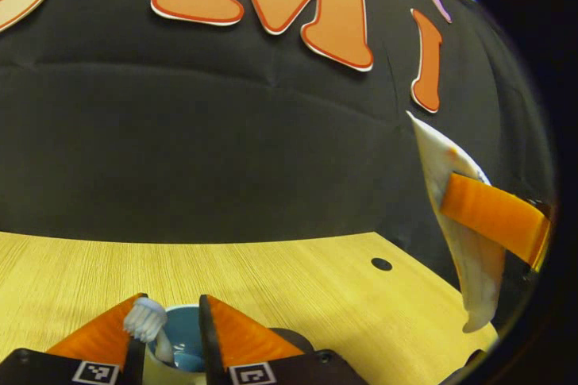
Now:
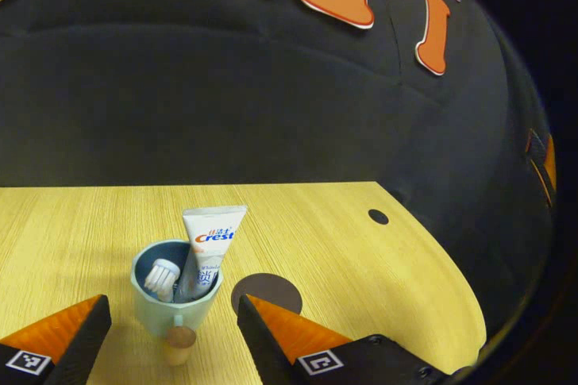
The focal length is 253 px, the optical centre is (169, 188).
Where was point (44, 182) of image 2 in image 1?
[35, 228]
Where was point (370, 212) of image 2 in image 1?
[373, 260]
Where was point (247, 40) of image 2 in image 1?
[253, 89]
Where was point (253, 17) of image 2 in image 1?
[260, 63]
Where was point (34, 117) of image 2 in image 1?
[32, 158]
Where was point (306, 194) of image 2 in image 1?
[307, 247]
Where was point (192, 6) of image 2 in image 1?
[202, 53]
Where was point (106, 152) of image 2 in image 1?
[104, 202]
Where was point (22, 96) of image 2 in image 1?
[22, 133]
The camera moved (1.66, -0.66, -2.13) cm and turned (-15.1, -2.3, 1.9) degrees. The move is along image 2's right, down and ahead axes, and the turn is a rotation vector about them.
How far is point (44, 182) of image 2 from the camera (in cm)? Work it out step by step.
In image 1: (35, 228)
Lens distortion: too large to triangulate
Depth by eye ~ 44.6 cm
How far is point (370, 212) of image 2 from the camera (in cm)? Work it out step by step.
In image 1: (373, 260)
Lens distortion: too large to triangulate
Depth by eye ~ 45.8 cm
